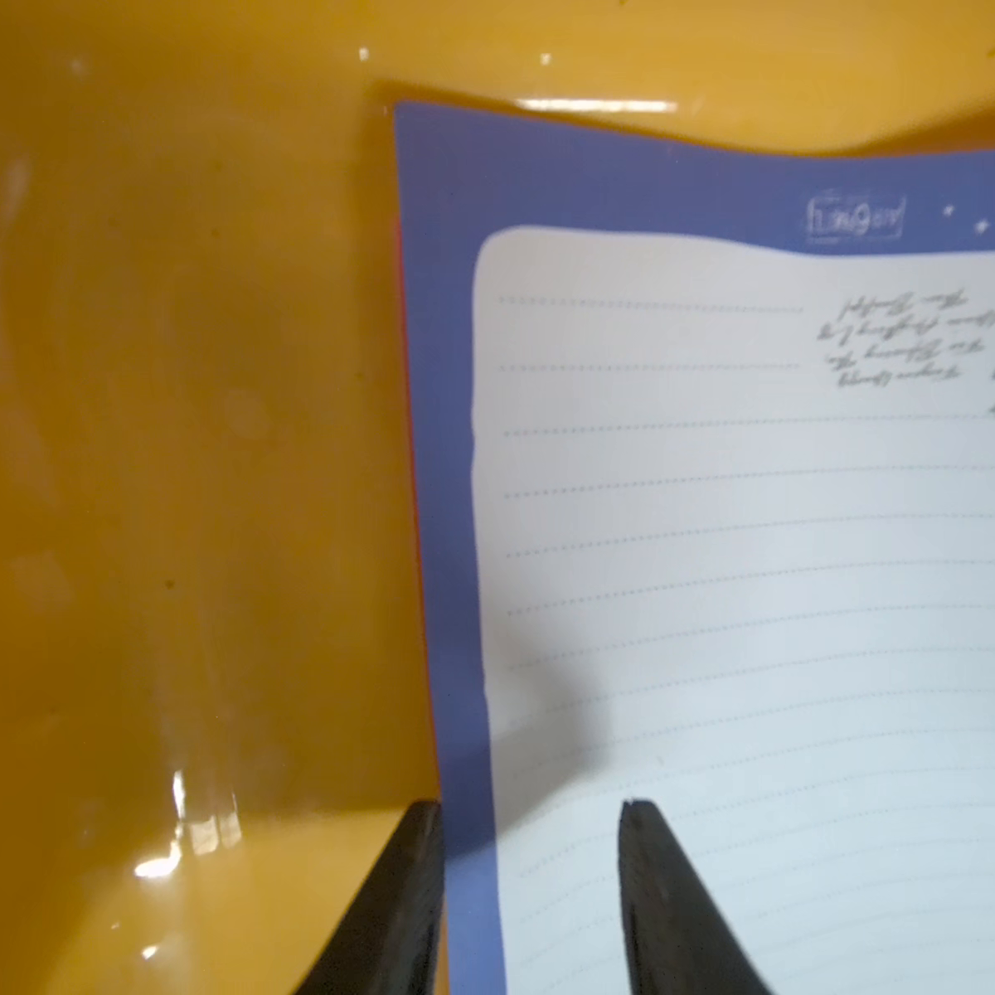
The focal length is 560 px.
### How far do the fingertips need to slide left or right to match up with the blue-bordered lined paper sheet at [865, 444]?
0.057 m right

### What depth would a depth sensor at the camera report for the blue-bordered lined paper sheet?
0.094 m

